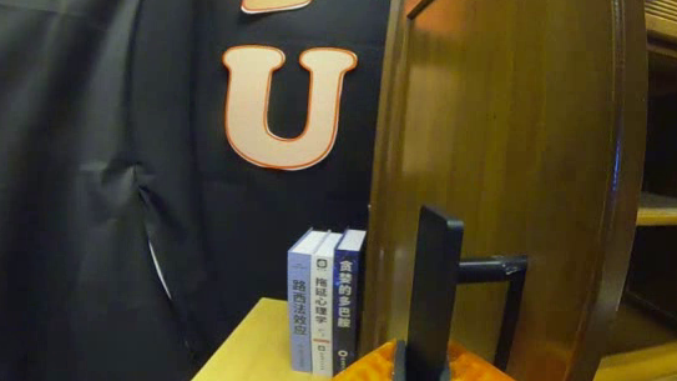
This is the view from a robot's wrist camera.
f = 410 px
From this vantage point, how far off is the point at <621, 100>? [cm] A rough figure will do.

approximately 7 cm

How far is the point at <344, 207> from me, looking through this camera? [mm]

approximately 443 mm

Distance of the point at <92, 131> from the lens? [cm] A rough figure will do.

approximately 40 cm

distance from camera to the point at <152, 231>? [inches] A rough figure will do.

approximately 18 in

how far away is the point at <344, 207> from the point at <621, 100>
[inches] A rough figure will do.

approximately 15 in

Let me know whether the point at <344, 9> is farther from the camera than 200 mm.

yes

